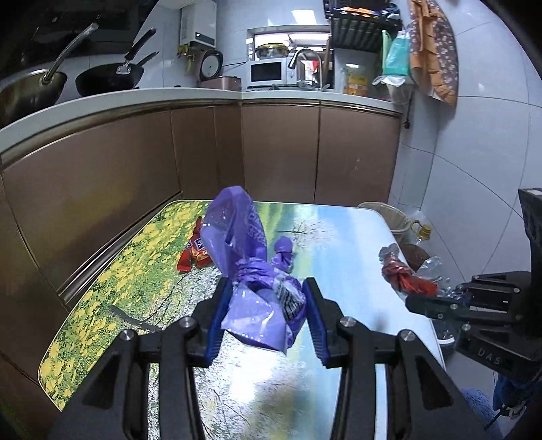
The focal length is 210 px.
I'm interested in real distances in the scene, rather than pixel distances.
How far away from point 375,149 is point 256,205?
0.844m

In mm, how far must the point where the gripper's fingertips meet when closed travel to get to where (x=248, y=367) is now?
140

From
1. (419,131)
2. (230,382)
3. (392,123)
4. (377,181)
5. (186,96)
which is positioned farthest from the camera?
(377,181)

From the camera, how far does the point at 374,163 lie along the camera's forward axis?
1.009 meters

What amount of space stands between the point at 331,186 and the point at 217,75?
1308 mm

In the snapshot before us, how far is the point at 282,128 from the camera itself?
1060 millimetres

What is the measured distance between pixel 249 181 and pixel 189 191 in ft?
1.873

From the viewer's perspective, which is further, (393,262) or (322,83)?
(322,83)

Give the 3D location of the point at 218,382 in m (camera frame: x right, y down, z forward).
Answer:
(-0.054, 0.169, 0.176)

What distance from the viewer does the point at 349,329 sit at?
0.071m

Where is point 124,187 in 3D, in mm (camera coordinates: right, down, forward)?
(-394, -112, 466)

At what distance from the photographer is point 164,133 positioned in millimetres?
570

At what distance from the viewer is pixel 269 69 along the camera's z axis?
1293 millimetres

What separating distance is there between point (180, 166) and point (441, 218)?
1.077 m

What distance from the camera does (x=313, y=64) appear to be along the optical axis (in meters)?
1.217

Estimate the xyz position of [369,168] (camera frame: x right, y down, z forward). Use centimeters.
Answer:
(56.5, -33.4, 103.5)

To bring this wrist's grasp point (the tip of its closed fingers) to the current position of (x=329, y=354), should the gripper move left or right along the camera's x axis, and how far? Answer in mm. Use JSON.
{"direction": "right", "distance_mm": 23}

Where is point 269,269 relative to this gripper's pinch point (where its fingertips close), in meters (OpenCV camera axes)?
(0.001, -0.012, -0.016)

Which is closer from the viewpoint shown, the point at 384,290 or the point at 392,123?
the point at 384,290

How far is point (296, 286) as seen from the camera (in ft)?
0.368

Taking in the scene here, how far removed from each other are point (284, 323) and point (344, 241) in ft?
1.091

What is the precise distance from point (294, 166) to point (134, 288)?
3.456 ft

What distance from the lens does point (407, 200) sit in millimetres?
891

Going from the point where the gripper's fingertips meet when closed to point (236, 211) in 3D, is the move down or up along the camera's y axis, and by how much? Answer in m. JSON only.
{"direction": "up", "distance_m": 0.044}

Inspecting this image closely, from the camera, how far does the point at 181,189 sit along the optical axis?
28.38 inches

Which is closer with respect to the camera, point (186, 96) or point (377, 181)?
point (186, 96)

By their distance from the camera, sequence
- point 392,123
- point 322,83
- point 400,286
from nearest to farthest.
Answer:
point 400,286, point 392,123, point 322,83
